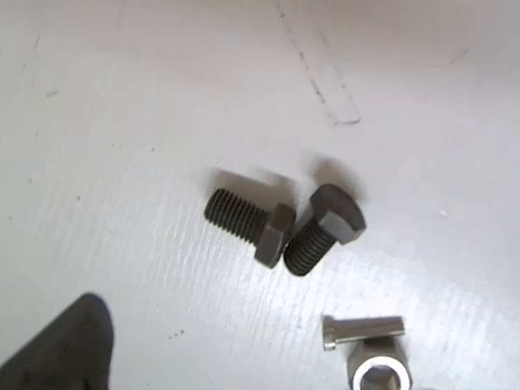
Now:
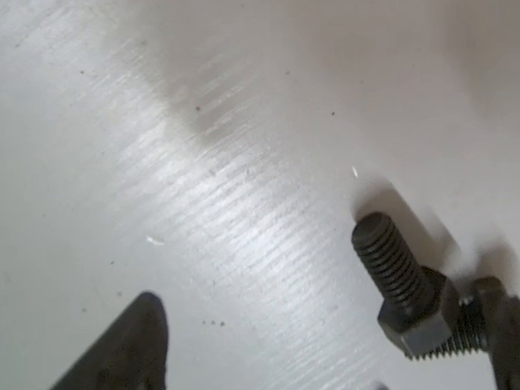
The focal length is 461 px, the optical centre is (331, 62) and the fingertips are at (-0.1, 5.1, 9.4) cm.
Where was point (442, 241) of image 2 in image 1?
[279, 182]
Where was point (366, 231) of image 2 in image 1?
[219, 209]
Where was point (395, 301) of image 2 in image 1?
[269, 242]
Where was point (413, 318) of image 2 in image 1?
[289, 246]
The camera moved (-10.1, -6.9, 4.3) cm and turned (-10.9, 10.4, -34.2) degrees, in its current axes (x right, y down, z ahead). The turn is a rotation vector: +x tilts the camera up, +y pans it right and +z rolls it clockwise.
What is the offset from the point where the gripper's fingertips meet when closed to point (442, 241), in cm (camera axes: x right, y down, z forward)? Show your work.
Match in image 1: (279, 182)
Lens distortion: small
Without the rotation = (279, 182) rotated by (10.9, -10.4, 34.2) degrees = (163, 25)
Shift in x = 163 - 442 = -279 px
Pixels from centre = 163 - 331 = -168 px
Depth = (focal length * move right - pixels from centre * move ahead) / shift = (461 * (-10.1) - (-168) * 4.3) / (-279) = (-4656.1 - (-722.4)) / (-279) = -3933.7 / (-279) = 14.1 cm
Right of the camera: about 3.4 cm
Down from the camera: about 5.1 cm
Offset = (right, down, depth) - fingertips = (3.4, 5.1, 14.1) - (-0.1, 5.1, 9.4) = (3.5, 0.0, 4.7) cm
Between the fingers? no
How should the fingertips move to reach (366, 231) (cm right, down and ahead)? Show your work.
Match in image 1: (219, 209)
Lens distortion: small
Without the rotation = (219, 209) rotated by (10.9, -10.4, 34.2) degrees = (92, 13)
Shift in x = 92 - 366 = -274 px
Pixels from centre = 92 - 331 = -239 px
Depth = (focal length * move right - pixels from centre * move ahead) / shift = (461 * (-10.1) - (-239) * 4.3) / (-274) = (-4656.1 - (-1027.7)) / (-274) = -3628.4 / (-274) = 13.2 cm
Right of the camera: about 1.0 cm
Down from the camera: about 4.5 cm
Offset = (right, down, depth) - fingertips = (1.0, 4.5, 13.2) - (-0.1, 5.1, 9.4) = (1.1, -0.6, 3.8) cm
Between the fingers? no
